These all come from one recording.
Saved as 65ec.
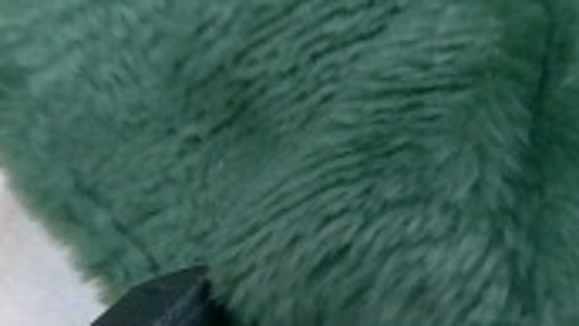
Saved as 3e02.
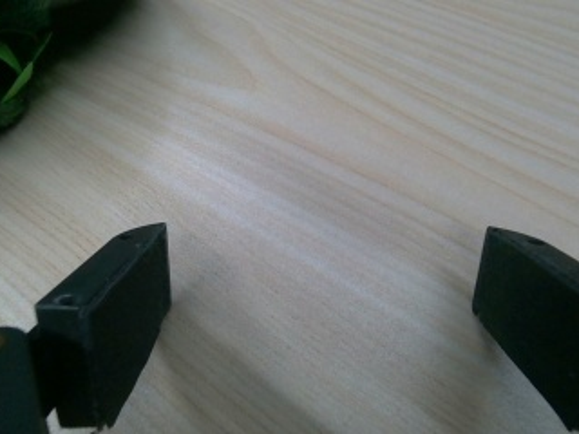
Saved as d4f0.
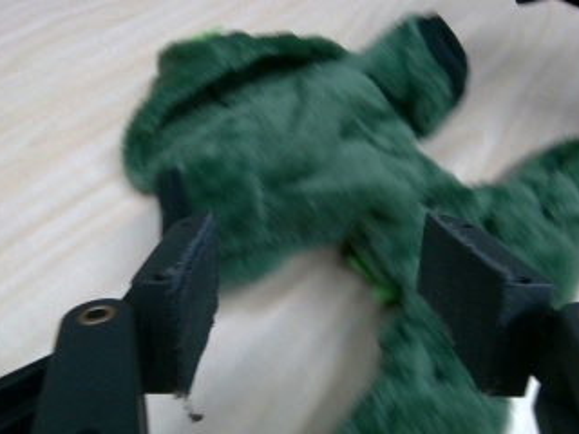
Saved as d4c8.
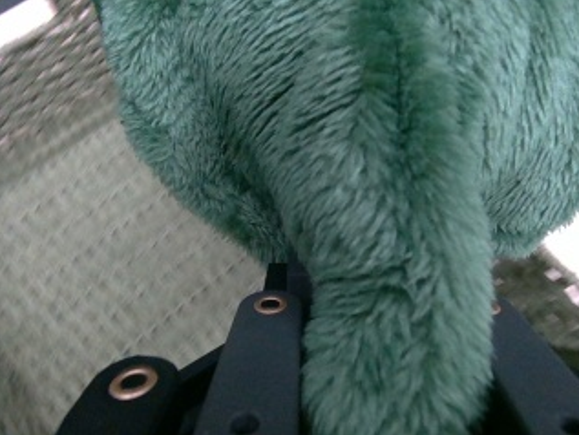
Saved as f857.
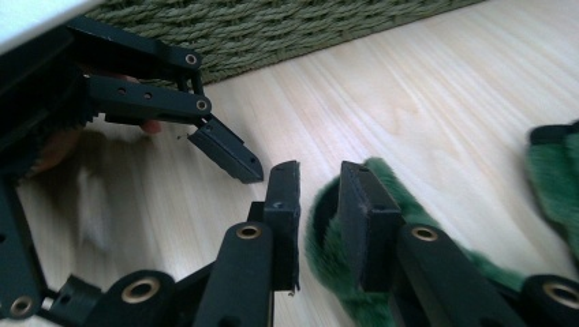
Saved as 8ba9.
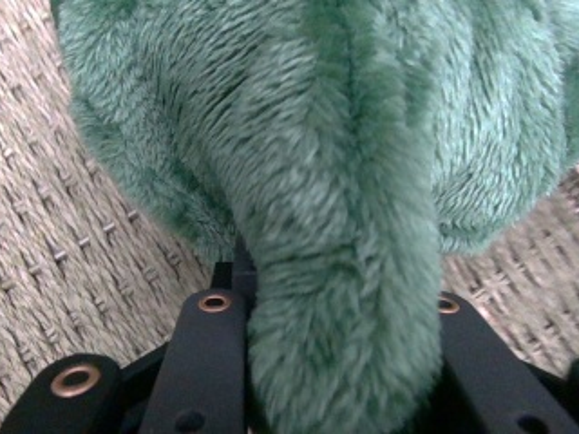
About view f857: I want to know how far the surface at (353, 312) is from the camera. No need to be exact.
12 cm

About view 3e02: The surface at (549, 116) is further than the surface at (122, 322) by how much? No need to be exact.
7 cm

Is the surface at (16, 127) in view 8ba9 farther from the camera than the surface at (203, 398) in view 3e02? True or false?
true

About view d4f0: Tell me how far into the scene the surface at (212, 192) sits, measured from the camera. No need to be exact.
16 cm

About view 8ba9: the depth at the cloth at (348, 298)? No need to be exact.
6 cm

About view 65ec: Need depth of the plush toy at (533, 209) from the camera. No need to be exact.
7 cm

